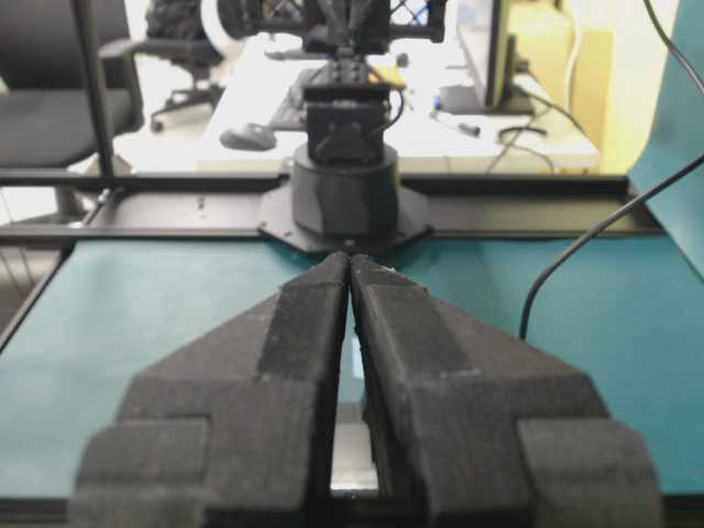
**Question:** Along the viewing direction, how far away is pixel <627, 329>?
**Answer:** 56.8 cm

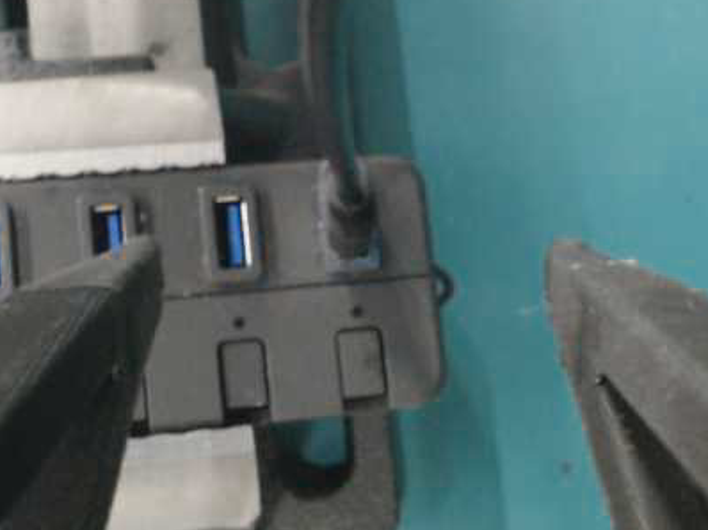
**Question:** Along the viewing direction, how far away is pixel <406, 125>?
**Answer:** 26.6 cm

